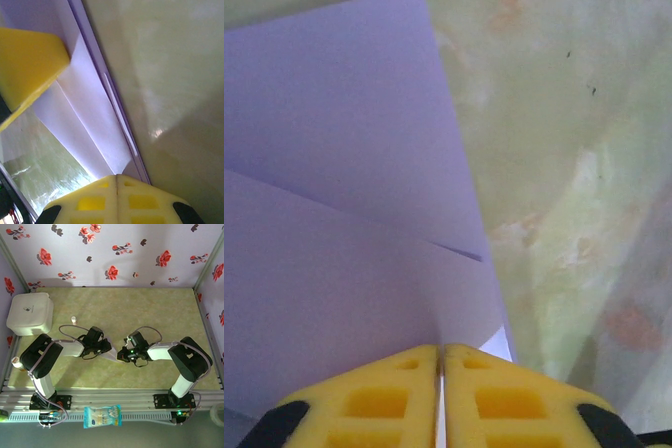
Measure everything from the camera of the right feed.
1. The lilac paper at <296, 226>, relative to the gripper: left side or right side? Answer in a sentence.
Compared with the jaws, the lilac paper at <296, 226> is off to the left.
